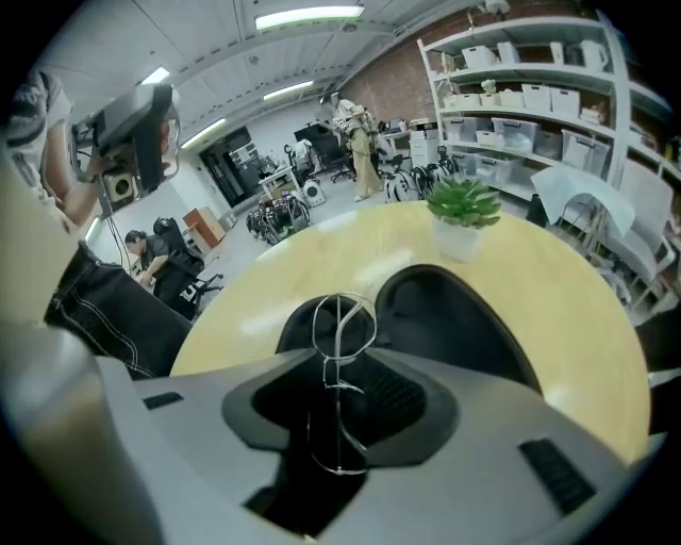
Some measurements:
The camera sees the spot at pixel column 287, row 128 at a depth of 161 in.
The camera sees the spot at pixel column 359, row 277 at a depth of 7 in.
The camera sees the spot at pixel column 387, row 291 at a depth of 5 in.
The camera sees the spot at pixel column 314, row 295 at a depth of 7 in.
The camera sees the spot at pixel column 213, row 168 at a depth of 164 in.
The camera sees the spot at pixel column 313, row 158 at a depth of 146 in.
